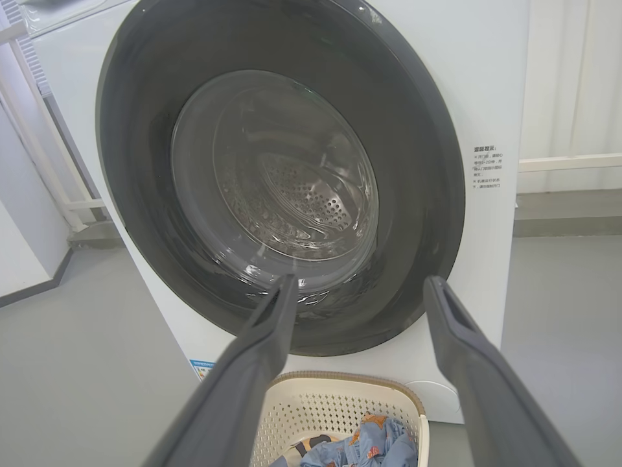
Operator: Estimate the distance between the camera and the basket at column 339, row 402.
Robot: From the lens, the basket at column 339, row 402 is about 54.1 centimeters away.
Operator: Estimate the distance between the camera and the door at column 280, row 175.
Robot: From the lens, the door at column 280, row 175 is about 44.6 centimeters away.
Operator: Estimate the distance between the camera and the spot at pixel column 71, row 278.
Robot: From the lens, the spot at pixel column 71, row 278 is about 147.3 centimeters away.
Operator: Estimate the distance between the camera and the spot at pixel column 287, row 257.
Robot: From the lens, the spot at pixel column 287, row 257 is about 50.4 centimeters away.
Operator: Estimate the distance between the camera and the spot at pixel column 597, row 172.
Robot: From the lens, the spot at pixel column 597, row 172 is about 100.1 centimeters away.
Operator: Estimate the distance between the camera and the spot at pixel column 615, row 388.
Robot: From the lens, the spot at pixel column 615, row 388 is about 49.6 centimeters away.
